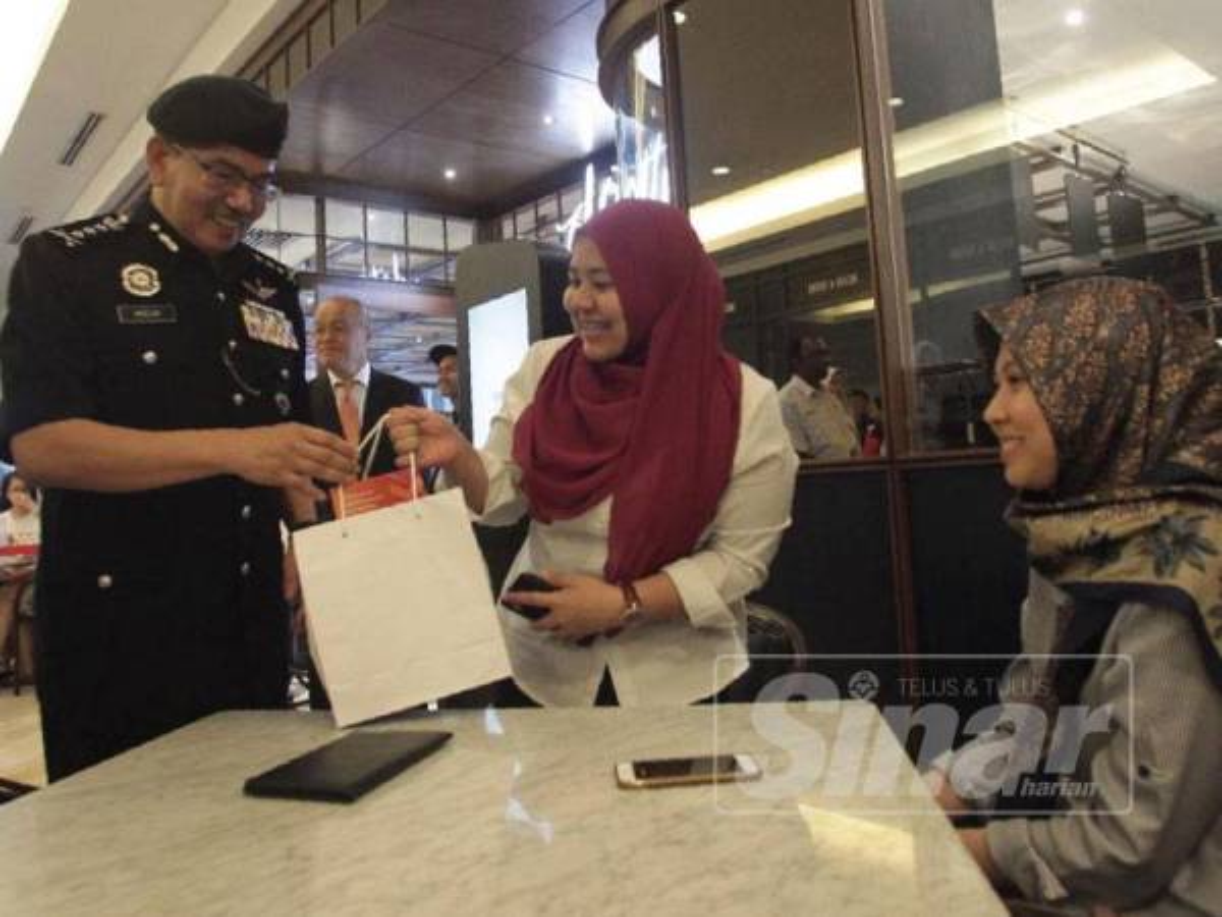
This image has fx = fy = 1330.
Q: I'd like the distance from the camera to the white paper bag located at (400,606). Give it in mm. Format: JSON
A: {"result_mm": 1641}
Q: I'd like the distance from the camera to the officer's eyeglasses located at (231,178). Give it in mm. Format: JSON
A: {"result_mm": 1892}
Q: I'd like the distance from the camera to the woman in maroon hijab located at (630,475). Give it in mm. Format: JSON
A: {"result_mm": 1919}
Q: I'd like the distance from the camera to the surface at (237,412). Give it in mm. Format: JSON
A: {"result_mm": 1925}
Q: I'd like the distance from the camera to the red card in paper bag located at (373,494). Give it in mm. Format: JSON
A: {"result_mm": 1667}
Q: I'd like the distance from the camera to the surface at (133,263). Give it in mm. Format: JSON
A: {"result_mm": 1875}
